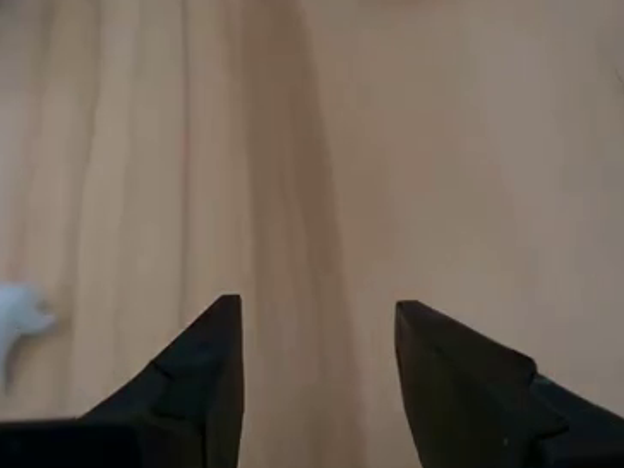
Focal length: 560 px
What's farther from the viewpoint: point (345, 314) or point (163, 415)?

point (345, 314)

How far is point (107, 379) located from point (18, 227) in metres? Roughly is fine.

approximately 0.07 m

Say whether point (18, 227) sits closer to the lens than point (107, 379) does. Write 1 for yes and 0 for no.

0

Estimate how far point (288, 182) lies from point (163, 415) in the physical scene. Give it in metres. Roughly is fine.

approximately 0.13 m

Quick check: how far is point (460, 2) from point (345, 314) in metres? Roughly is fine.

approximately 0.13 m

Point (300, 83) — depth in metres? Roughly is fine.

approximately 0.20 m

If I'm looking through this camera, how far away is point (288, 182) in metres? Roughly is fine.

approximately 0.18 m

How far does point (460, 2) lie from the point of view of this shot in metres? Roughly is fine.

approximately 0.21 m

